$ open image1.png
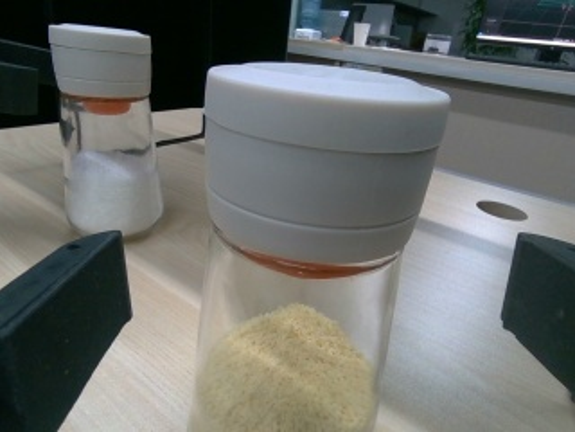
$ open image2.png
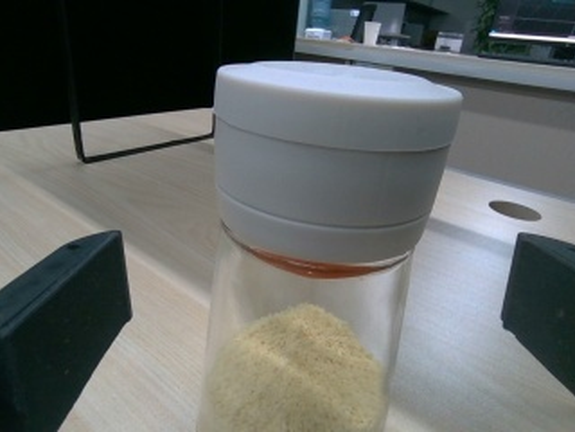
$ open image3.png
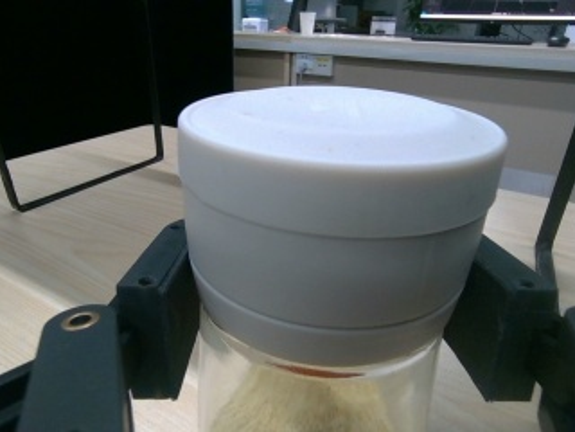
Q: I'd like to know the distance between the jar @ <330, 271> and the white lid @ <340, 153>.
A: 1.5 centimeters
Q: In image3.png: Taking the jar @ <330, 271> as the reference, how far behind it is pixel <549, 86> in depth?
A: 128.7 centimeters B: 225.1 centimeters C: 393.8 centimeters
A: A
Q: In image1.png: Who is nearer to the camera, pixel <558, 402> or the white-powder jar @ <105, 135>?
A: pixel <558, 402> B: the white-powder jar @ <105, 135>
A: A
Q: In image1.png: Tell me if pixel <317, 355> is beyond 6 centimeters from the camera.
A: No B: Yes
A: B
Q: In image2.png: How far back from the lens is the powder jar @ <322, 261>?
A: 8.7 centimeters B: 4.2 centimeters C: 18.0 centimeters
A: A
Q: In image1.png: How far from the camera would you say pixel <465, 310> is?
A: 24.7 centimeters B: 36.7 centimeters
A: A
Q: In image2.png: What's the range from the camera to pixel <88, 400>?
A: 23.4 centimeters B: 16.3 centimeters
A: B
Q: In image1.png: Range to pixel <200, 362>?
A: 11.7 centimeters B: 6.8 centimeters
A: A
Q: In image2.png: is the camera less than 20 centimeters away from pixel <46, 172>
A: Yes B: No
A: B
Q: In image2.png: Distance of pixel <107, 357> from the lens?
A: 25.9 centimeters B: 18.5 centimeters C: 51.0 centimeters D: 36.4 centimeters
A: B
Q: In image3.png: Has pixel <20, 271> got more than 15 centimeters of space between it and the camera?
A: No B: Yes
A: B
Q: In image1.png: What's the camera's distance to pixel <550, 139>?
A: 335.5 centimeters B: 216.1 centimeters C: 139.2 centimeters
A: C
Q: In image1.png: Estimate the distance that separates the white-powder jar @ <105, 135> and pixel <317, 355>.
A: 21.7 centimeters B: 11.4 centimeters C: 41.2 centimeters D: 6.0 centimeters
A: A
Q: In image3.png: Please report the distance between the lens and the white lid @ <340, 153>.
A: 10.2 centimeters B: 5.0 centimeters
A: B
